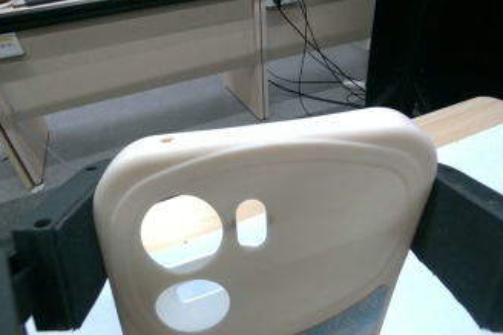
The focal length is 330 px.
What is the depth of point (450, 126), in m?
0.541
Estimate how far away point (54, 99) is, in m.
1.414
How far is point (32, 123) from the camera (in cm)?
167.6
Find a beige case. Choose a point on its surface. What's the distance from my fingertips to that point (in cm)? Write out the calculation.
Where the fingertips would meet: at (263, 173), depth ≈ 11.4 cm
Beige case: at (336, 169), depth ≈ 7.5 cm
Forward = object depth - fingertip depth = 7.5 - 11.4 = -3.9 cm
Right of the fingertips ≈ 1.3 cm
Down from the fingertips ≈ -0.3 cm
Total distance = sqrt(forward^2 + right^2 + down^2) = sqrt((-3.9)^2 + 1.3^2 + (-0.3)^2) = 4.1 cm
